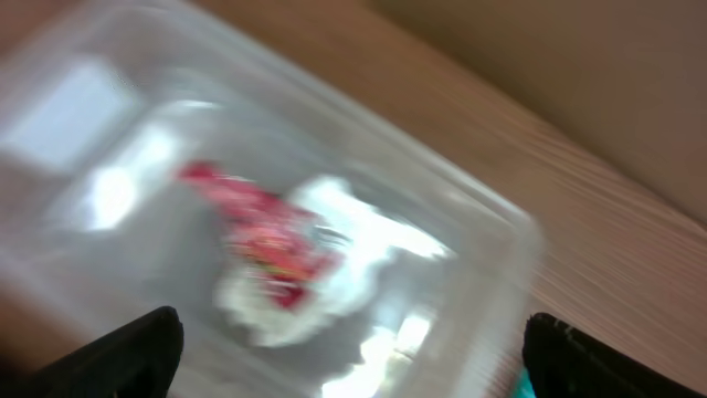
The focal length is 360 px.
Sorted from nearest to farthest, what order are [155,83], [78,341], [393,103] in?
[78,341] < [155,83] < [393,103]

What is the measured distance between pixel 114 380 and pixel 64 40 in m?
0.248

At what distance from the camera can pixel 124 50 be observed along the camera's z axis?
262mm

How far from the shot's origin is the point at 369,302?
0.973 ft

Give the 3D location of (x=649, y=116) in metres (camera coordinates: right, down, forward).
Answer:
(0.238, -0.067, 0.287)

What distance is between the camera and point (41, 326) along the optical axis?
0.875 feet

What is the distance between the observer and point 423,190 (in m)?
0.331

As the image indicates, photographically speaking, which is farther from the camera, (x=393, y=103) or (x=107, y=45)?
(x=393, y=103)

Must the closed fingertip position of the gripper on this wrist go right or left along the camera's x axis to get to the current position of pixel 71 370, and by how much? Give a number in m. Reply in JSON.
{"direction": "left", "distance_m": 0.047}

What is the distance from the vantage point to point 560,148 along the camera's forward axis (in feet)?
1.191

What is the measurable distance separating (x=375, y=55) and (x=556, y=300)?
0.292 metres

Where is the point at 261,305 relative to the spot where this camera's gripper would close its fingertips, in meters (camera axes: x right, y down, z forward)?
(-0.070, 0.046, 0.176)

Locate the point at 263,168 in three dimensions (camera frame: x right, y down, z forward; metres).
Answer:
(-0.081, -0.028, 0.319)

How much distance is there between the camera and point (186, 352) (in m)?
0.273

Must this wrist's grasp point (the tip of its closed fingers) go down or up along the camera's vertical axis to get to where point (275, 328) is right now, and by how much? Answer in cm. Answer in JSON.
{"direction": "down", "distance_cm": 6.3}

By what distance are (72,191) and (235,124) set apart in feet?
0.469

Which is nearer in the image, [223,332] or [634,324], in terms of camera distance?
[223,332]

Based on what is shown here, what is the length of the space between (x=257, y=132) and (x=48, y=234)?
0.185 meters

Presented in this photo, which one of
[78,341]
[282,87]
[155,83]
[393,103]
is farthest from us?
[393,103]

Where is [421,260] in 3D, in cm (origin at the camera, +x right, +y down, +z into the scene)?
(5.8, 5.2, 31.3)

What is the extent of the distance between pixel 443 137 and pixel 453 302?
156 millimetres

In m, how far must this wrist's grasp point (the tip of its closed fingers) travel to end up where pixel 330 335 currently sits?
0.206

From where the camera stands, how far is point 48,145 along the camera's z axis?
249mm

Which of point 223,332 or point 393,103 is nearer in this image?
point 223,332

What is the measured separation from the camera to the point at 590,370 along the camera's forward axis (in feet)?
0.230

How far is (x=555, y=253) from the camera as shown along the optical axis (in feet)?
1.089

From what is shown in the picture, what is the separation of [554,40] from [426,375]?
288 mm
